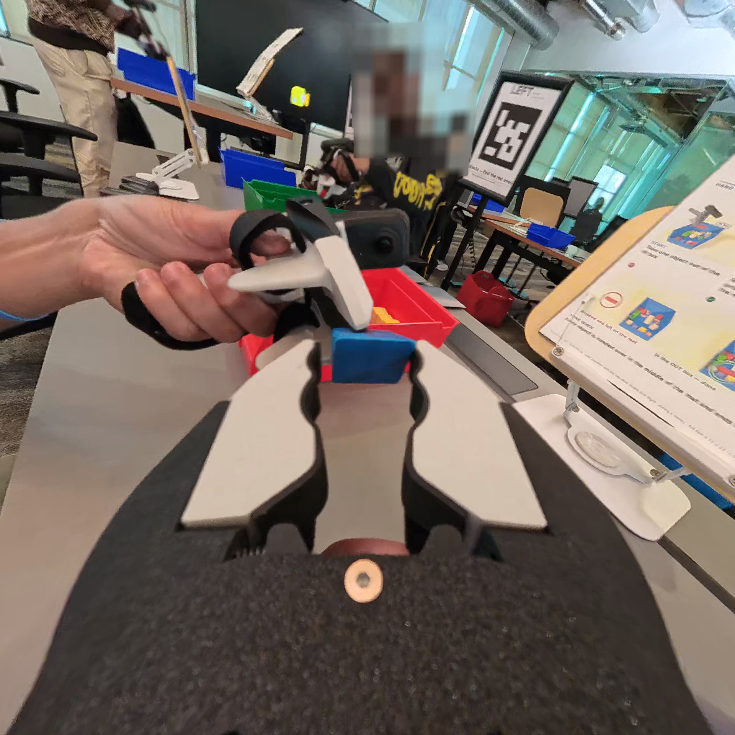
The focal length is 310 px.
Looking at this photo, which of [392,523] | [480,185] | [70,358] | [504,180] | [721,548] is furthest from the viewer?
[480,185]

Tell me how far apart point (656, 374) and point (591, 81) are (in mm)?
7200

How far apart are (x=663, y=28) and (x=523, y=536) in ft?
20.674

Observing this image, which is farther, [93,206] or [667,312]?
[667,312]

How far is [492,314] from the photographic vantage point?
2.486m

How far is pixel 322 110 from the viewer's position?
325.3 centimetres

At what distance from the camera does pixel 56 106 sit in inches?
122.02

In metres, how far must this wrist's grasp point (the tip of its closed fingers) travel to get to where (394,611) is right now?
0.108

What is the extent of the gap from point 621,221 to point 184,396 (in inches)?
143.18

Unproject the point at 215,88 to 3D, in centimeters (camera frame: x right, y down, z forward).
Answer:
(-140.5, -258.2, 285.5)

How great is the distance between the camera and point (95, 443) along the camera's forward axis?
28.1 cm

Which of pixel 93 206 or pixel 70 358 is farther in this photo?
pixel 70 358

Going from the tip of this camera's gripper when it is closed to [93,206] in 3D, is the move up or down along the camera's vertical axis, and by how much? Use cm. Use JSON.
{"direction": "up", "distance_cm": 8.8}

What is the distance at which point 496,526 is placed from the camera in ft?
0.201

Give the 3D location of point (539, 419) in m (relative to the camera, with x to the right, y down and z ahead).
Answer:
(0.275, 0.083, 0.494)

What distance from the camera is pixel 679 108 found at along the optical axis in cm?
450.0

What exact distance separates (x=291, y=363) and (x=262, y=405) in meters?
0.023

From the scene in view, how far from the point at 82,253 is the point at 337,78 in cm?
412.0

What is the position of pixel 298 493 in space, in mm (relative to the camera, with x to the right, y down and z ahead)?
(-15, 28, 68)

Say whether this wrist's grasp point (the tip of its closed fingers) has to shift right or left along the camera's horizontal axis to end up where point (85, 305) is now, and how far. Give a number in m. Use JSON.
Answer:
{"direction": "left", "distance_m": 0.386}

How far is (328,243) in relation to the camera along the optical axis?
0.150 meters

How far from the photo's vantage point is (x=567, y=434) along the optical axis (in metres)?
0.472

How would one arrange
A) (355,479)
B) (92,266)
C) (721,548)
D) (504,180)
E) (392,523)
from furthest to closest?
(504,180)
(721,548)
(355,479)
(392,523)
(92,266)

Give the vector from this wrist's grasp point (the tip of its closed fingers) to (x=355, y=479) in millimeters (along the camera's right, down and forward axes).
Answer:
(-12, 128, 181)

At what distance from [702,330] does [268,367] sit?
0.453 meters

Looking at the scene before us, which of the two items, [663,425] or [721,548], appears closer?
[663,425]

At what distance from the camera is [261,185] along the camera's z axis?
99.9cm
